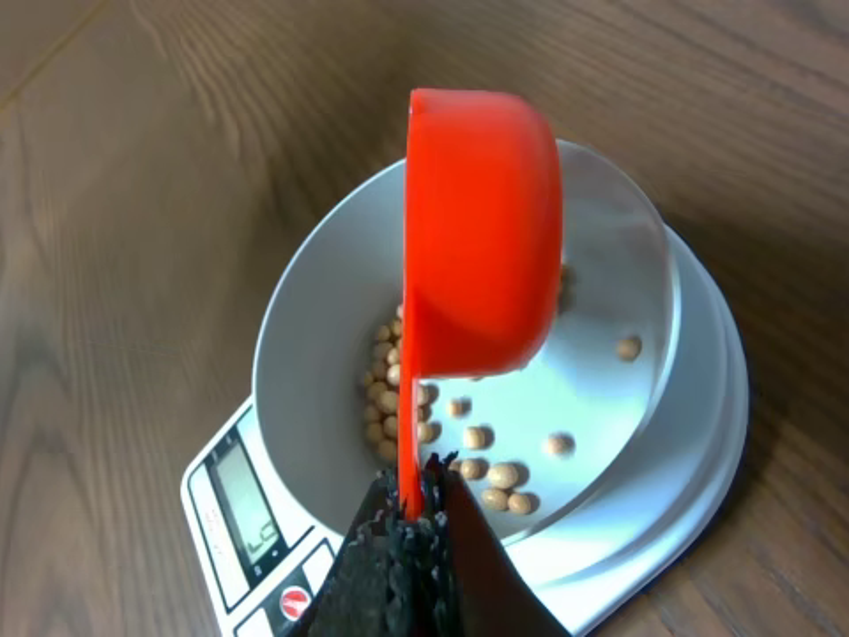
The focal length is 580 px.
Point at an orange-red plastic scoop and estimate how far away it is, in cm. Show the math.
Position in the image: (483, 209)
Edge pixels: (404, 303), (554, 308)
Span in pixels = sqrt((554 - 404)**2 + (308 - 303)**2) = 150 px
Physical span ~ 2.8 cm
Depth = focal length * physical span / span in pixels = 580 * 2.8 / 150 = 10.8 cm
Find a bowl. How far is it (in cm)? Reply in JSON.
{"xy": [586, 395], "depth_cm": 16.3}
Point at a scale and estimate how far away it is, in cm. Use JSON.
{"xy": [262, 545], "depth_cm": 22.5}
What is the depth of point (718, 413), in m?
0.152
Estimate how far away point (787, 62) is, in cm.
22.9
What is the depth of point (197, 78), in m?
0.491
